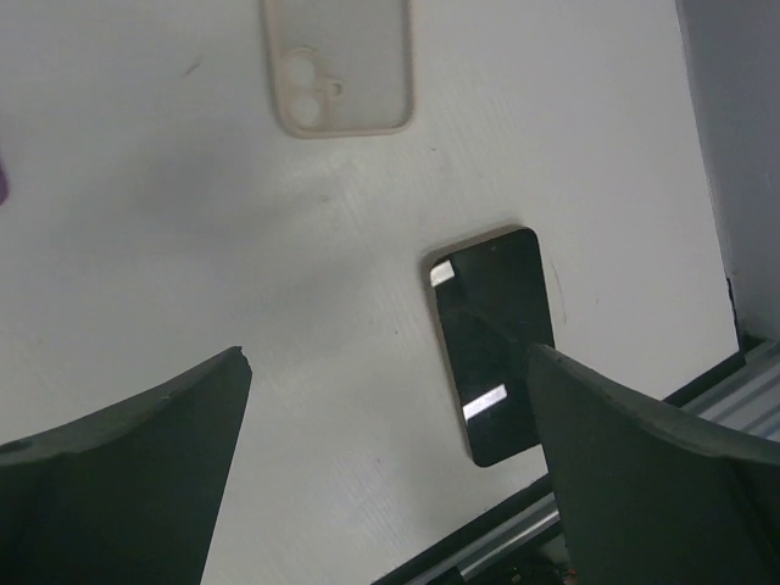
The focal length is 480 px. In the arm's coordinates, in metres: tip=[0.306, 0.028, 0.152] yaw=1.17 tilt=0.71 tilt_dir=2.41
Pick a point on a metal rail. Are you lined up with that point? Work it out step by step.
Metal rail: pixel (731, 378)
Where the gripper would land if it went straight down: (325, 280)
Offset right in the image: about 0.345 m
Offset up in the image: about -0.104 m
Image right, in the arm's axes = (cos(yaw), sin(yaw)) = (cos(1.17), sin(1.17)) = (0.390, 0.921)
Image up, in the arm's axes = (-sin(yaw), cos(yaw)) = (-0.921, 0.390)
Move = offset right * image right + offset up * image up = 0.345 * (0.390, 0.921) + (-0.104) * (-0.921, 0.390) = (0.230, 0.277) m
Target = tip + move = (0.306, 0.028) + (0.230, 0.277) = (0.536, 0.305) m
Distance to move = sqrt(0.230^2 + 0.277^2) = 0.360 m
Lined up (within 0.02 m)? 0.360 >= 0.02, so no
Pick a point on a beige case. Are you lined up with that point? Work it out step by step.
Beige case: pixel (338, 67)
Where the gripper would land if it went straight down: (325, 280)
Offset right in the image: about 0.009 m
Offset up in the image: about 0.115 m
Image right, in the arm's axes = (cos(yaw), sin(yaw)) = (cos(1.17), sin(1.17)) = (0.390, 0.921)
Image up, in the arm's axes = (-sin(yaw), cos(yaw)) = (-0.921, 0.390)
Move = offset right * image right + offset up * image up = 0.009 * (0.390, 0.921) + 0.115 * (-0.921, 0.390) = (-0.102, 0.053) m
Target = tip + move = (0.306, 0.028) + (-0.102, 0.053) = (0.204, 0.081) m
Distance to move = sqrt((-0.102)^2 + 0.053^2) = 0.115 m
Lined up (within 0.02 m)? 0.115 >= 0.02, so no
